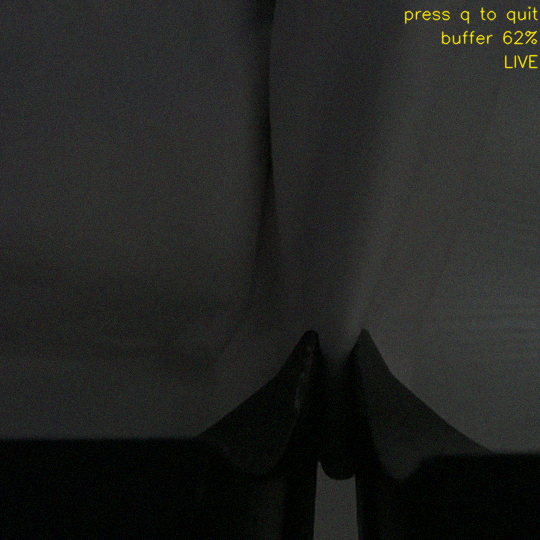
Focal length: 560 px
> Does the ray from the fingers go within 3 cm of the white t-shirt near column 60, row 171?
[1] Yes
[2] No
[2] No
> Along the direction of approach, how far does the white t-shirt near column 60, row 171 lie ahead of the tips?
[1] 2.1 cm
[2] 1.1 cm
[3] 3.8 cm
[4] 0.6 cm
[3] 3.8 cm
